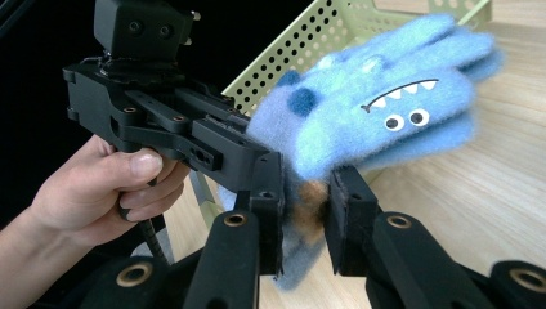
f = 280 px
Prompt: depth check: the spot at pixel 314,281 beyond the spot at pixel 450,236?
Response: Yes.

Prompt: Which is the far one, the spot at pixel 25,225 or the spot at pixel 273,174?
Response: The spot at pixel 25,225.

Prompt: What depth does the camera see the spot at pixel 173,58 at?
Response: Approximately 7.5in.

